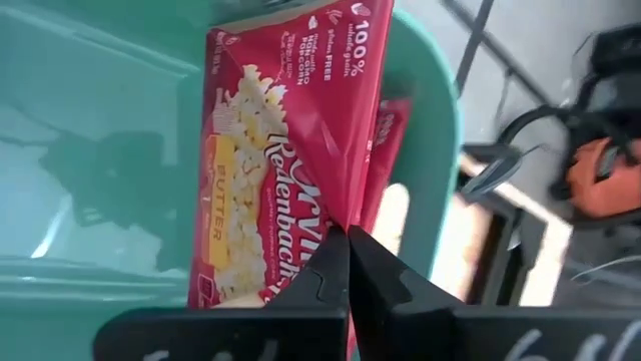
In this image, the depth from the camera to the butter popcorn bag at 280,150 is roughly 4.7 in.
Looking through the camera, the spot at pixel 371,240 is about 3.7 in away.
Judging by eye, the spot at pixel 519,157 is 12.7 in from the camera.
